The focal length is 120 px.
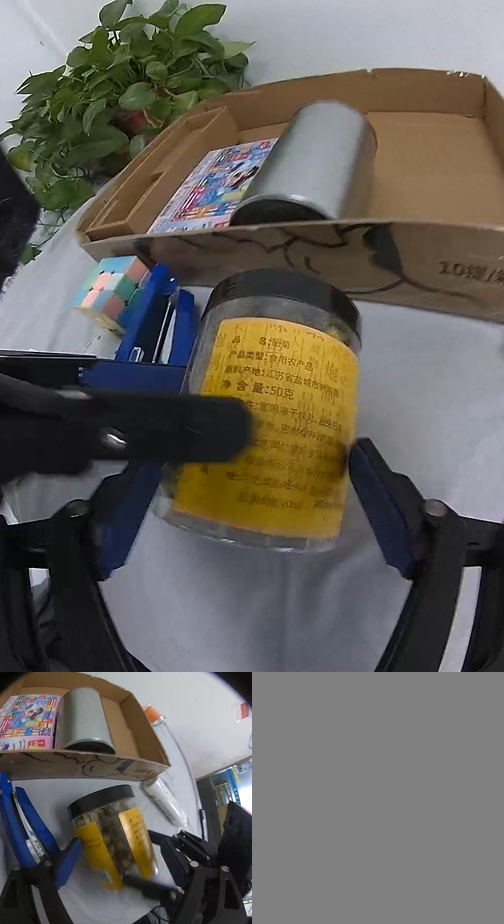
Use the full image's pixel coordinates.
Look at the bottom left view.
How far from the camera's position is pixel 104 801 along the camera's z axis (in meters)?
0.102

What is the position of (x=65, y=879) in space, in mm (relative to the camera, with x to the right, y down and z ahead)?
(-41, 56, 61)

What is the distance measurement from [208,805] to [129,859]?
2.542 meters

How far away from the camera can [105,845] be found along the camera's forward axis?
0.097m

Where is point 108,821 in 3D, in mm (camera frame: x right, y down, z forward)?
(-15, 20, 100)

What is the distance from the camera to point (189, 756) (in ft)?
3.854

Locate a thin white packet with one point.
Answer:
(31, 836)

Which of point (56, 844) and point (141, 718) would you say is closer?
point (56, 844)

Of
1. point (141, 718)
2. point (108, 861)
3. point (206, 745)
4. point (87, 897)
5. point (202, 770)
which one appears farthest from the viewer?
point (202, 770)

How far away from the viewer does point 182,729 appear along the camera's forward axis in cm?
73.2

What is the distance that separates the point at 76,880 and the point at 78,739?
0.170m

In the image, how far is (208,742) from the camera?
2.996 feet

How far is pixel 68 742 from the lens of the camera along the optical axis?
0.344 feet

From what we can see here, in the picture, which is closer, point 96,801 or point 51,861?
point 51,861

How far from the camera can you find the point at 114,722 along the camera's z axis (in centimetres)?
27.9

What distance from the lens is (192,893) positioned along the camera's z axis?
0.039 m

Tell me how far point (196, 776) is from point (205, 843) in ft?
7.444

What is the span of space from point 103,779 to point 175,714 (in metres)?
0.728
